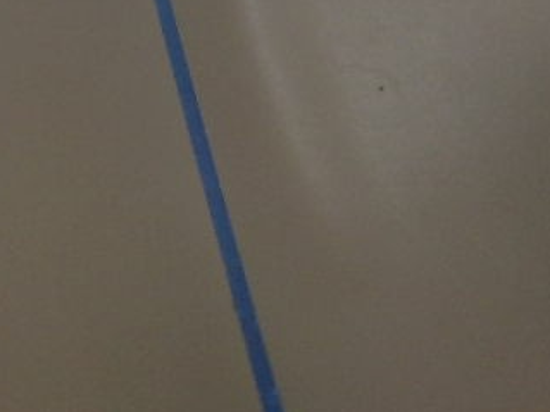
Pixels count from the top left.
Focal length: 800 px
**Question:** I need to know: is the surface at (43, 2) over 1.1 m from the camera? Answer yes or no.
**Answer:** no

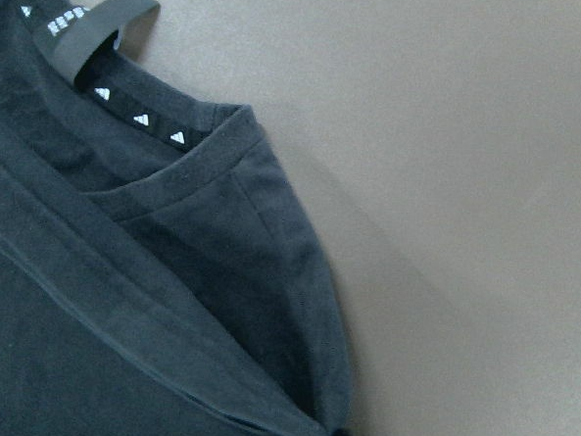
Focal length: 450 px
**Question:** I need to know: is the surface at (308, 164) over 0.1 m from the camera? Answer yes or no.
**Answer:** yes

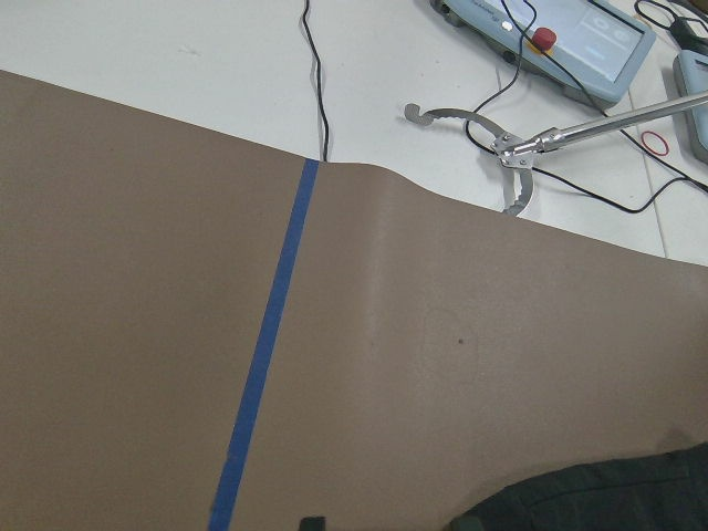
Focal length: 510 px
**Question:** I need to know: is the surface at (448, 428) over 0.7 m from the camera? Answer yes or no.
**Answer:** no

